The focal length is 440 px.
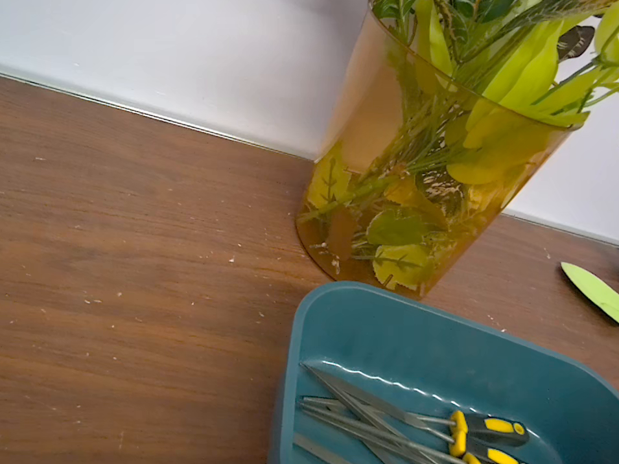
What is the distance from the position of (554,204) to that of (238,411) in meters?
0.55

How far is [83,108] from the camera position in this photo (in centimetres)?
40.1

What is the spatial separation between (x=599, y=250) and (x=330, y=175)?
0.48 m

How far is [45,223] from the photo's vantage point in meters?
0.29

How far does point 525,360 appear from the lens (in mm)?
307

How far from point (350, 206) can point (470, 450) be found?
0.618 ft

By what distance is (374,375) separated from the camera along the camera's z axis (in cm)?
30.3

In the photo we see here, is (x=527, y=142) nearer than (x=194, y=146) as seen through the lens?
Yes

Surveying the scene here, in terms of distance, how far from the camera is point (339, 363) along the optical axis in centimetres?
29.6

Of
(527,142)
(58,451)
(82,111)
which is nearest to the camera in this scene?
(58,451)

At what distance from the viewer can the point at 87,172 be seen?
13.77 inches

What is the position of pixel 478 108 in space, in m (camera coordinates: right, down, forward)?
(0.101, -0.066, 0.288)

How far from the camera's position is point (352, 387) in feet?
0.93

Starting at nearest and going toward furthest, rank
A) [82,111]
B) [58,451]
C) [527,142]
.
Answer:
[58,451], [527,142], [82,111]

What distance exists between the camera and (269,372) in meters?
0.28

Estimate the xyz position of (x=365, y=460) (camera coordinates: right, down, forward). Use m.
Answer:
(0.034, 0.134, 0.257)

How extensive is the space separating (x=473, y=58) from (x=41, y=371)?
31.3 centimetres

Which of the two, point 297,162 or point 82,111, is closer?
point 82,111

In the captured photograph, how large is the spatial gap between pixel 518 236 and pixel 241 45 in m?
0.39

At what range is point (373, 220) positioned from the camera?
35.7 cm

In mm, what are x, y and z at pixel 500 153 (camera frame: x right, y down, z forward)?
(122, -43, 304)

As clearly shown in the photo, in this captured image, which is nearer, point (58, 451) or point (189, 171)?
point (58, 451)

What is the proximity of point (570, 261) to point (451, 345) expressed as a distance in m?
0.38
